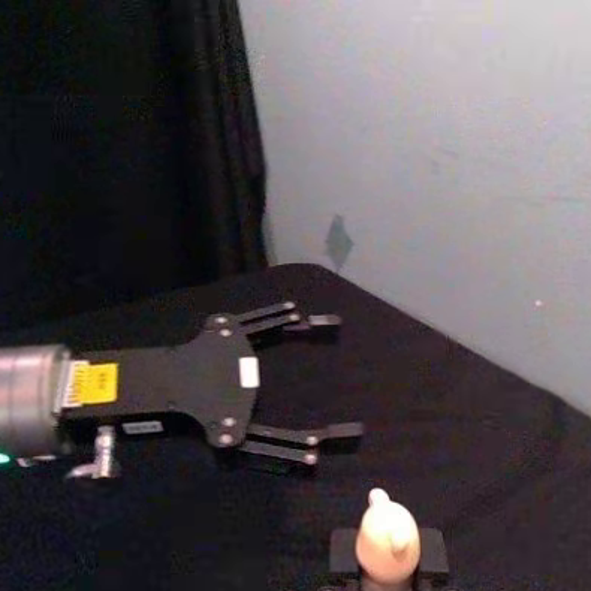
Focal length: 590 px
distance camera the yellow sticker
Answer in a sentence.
The camera sees the yellow sticker at a depth of 29.6 centimeters.

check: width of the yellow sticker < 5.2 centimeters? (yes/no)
yes

